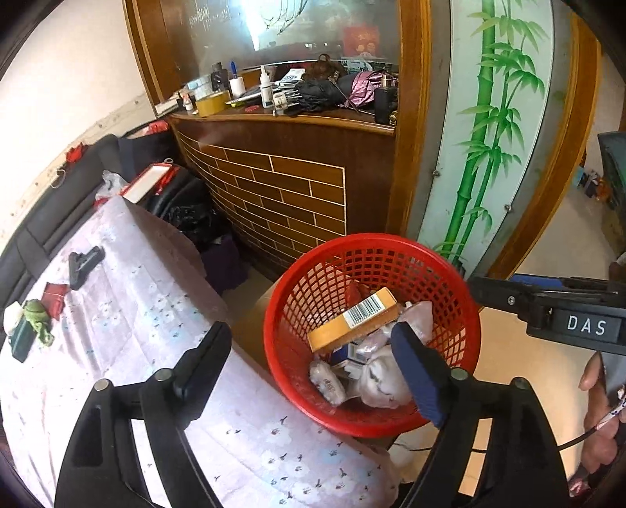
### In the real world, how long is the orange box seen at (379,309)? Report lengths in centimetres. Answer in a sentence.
It's about 10.4 cm long.

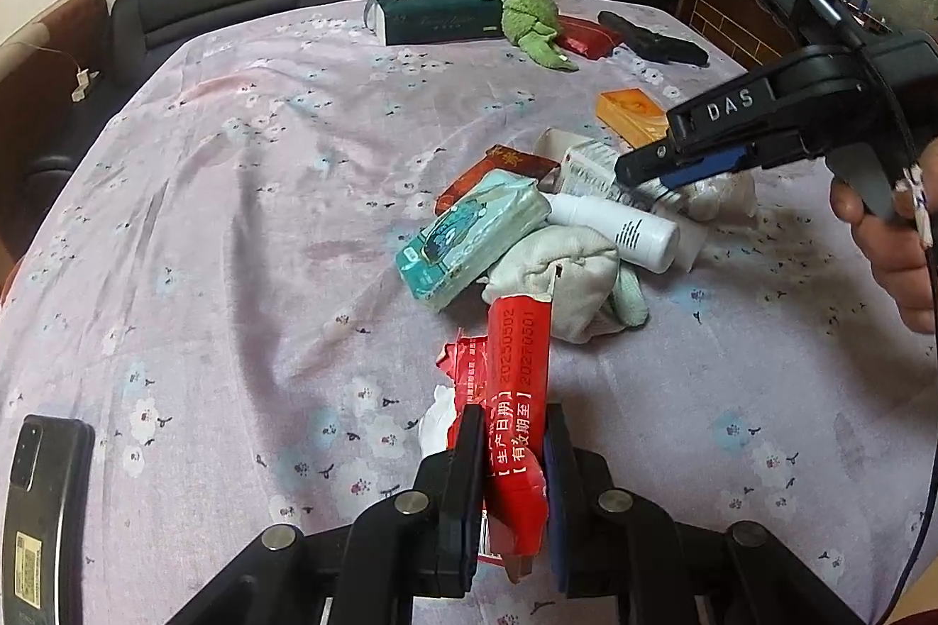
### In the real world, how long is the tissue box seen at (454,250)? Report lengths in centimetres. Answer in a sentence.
It's about 7.7 cm long.

